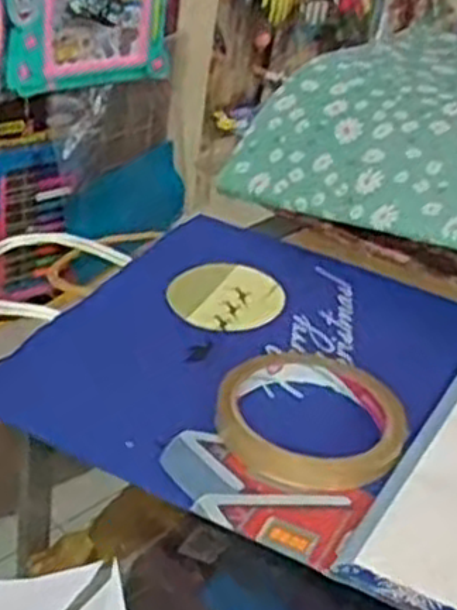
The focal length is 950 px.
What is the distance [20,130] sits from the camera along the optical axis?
144.2 cm

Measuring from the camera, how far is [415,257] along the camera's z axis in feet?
2.115

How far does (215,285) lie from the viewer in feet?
1.897

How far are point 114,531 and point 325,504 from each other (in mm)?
246

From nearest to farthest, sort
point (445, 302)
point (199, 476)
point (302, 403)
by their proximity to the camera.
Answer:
point (199, 476) < point (302, 403) < point (445, 302)

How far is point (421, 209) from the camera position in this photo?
604 mm

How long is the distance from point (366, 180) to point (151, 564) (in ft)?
0.927

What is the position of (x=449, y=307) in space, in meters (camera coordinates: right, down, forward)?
(0.135, 0.002, 0.598)

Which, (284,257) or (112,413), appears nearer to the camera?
(112,413)

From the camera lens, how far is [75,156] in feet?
5.004

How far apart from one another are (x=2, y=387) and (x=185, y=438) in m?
0.095

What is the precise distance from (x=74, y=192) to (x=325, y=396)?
3.585ft

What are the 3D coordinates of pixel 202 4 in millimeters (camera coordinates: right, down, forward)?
(-47, -510, 1670)

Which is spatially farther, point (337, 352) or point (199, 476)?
point (337, 352)

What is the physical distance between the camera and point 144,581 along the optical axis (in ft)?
1.862

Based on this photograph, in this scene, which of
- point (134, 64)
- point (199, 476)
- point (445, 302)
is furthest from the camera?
point (134, 64)

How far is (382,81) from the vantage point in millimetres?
699

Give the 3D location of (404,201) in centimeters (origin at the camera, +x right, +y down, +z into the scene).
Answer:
(10.9, -6.4, 61.2)

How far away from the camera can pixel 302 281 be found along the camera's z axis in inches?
23.53

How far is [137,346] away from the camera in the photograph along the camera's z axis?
51.9cm

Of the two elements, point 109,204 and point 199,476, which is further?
point 109,204

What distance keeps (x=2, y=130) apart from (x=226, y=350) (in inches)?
38.85

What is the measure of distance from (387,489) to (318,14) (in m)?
1.979
